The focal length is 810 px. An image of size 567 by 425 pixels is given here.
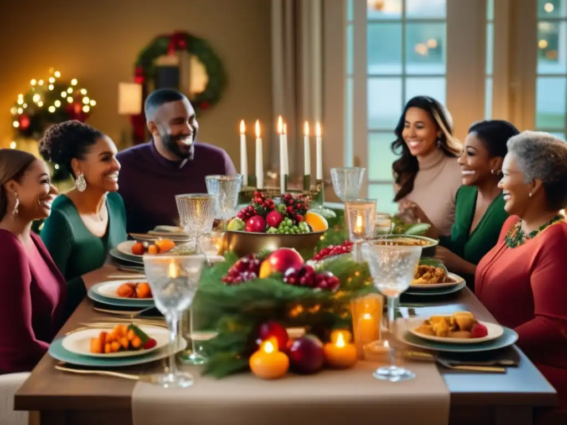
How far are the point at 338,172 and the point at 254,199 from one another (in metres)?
0.41

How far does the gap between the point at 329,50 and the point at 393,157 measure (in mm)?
755

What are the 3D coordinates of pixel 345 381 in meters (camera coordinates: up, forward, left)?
(-0.28, 1.34, -0.10)

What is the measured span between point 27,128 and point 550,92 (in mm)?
3344

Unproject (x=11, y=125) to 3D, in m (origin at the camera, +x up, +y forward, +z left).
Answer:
(0.62, 5.77, 1.93)

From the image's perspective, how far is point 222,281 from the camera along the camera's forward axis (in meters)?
1.49

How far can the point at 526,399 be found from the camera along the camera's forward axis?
50.2 inches

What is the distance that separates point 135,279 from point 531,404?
3.97ft

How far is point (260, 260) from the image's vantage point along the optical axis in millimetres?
1706

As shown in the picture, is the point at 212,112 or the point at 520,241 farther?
the point at 212,112

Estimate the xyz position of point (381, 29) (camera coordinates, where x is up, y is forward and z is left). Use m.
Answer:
(1.07, 4.75, -0.57)

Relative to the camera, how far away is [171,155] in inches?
141

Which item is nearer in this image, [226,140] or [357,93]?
[357,93]

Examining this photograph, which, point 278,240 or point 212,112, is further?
point 212,112

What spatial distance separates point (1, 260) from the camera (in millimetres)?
1890

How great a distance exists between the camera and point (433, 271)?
204 cm

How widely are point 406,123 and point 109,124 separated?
2806 mm

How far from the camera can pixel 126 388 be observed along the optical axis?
131cm

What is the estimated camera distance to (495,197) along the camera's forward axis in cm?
292

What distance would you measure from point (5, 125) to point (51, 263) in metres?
3.92

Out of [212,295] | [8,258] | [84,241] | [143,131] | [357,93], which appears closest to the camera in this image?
[212,295]

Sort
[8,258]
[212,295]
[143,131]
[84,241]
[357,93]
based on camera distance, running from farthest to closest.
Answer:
[143,131], [357,93], [84,241], [8,258], [212,295]

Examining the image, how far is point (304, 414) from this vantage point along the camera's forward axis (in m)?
1.27
